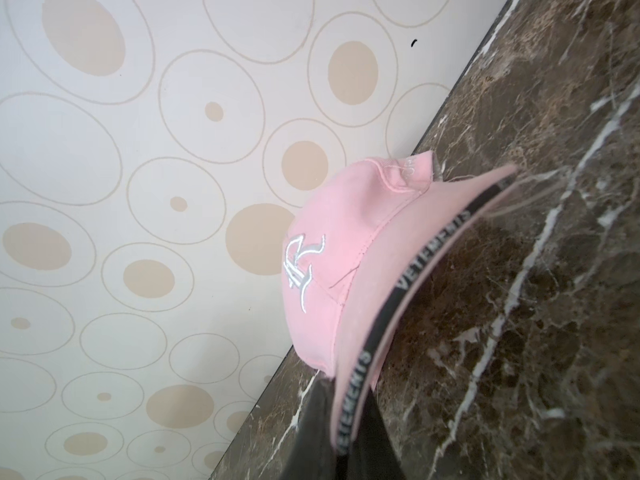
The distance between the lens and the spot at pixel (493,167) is 198 mm.
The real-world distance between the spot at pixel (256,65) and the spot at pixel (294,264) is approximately 226 mm.
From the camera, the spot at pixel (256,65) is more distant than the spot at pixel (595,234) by 161 mm.
